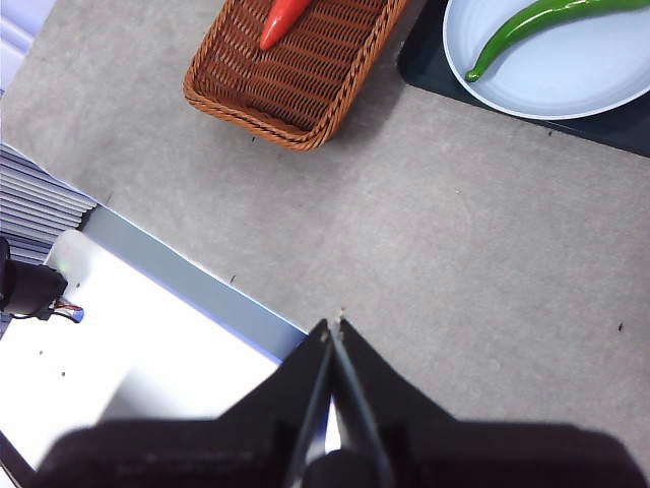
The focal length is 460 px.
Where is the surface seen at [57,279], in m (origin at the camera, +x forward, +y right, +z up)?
(0.545, -0.326, -0.043)

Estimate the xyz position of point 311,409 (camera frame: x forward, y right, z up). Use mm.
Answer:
(87, -4, -32)

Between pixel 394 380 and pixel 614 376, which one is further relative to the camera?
pixel 614 376

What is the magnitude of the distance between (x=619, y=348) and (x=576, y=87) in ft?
0.692

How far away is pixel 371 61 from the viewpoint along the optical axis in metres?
0.405

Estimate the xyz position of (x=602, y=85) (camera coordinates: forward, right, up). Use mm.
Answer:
(374, 219, 127)

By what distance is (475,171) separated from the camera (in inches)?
15.99

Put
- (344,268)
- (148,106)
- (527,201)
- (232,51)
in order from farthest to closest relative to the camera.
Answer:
(148,106) > (232,51) > (344,268) > (527,201)

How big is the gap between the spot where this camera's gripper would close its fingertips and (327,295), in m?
0.309

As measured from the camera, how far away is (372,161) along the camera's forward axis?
1.465 ft

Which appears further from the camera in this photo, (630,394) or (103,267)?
(103,267)

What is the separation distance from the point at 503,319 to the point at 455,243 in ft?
0.243

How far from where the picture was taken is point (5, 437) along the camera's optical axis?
54.1 centimetres

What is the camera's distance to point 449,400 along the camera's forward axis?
369 millimetres

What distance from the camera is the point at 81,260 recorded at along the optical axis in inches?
22.12

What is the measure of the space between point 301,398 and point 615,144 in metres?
0.377

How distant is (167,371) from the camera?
476 millimetres

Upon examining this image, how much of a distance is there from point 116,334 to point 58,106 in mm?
366

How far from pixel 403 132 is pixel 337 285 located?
160 mm

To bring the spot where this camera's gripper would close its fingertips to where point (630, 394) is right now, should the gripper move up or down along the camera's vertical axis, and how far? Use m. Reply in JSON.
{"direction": "down", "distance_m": 0.078}

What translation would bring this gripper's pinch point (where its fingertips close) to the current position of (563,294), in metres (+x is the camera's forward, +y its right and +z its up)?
(0.234, 0.177, -0.011)

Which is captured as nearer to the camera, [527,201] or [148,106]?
[527,201]

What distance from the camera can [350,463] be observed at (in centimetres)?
7.6

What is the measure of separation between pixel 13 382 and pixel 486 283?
561 mm

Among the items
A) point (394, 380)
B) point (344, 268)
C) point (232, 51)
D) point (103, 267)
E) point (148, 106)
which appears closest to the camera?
point (394, 380)

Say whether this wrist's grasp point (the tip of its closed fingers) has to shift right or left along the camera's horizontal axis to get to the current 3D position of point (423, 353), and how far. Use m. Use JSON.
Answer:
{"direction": "right", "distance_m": 0.075}

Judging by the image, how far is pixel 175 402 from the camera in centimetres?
46.4
